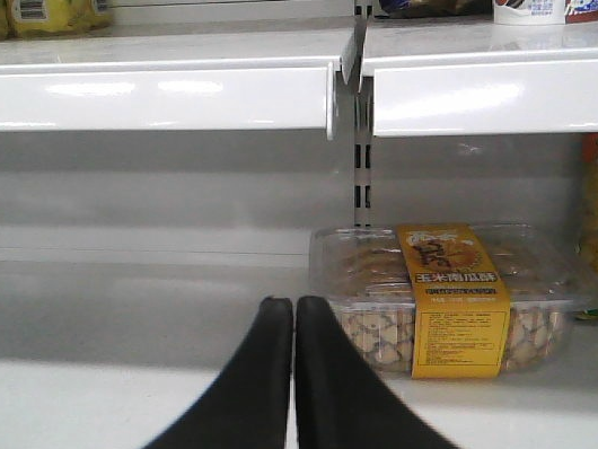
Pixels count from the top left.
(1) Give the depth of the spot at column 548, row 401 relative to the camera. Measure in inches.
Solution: Maybe 18.2 in.
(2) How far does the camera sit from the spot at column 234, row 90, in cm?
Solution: I'd estimate 26.1 cm.
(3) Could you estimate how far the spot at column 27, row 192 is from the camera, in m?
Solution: 0.709 m, roughly.
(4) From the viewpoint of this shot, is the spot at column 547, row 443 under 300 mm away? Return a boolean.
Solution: false
